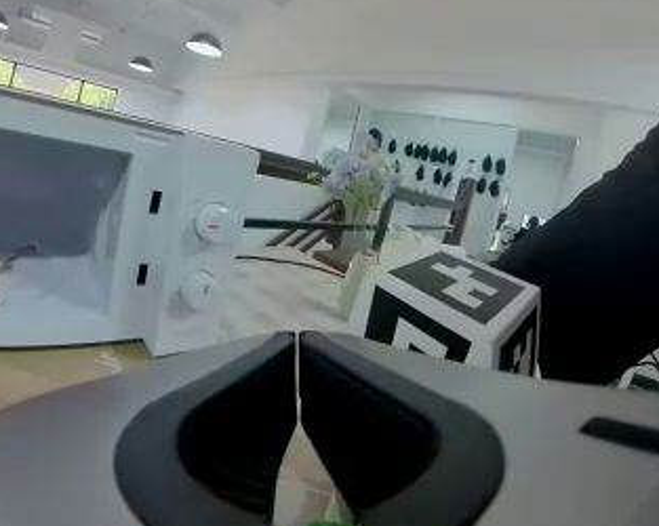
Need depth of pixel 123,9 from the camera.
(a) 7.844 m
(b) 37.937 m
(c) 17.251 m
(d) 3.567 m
d
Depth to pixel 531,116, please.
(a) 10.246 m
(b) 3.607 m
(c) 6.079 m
b
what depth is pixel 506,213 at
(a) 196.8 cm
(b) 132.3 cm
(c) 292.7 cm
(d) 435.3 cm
d
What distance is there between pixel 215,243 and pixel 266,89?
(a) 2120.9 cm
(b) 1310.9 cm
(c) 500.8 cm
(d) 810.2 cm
c
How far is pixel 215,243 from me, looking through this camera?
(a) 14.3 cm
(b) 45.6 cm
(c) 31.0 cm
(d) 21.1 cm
c
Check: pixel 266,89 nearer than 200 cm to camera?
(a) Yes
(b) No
b
